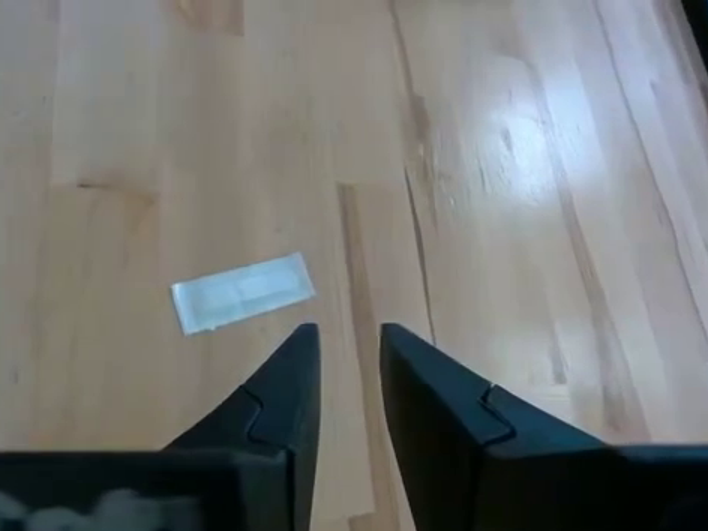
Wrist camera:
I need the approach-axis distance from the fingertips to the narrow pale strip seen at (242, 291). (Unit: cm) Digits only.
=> 10.2
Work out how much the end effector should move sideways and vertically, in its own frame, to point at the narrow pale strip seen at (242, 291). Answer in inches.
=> 1.7 left; 1.2 down
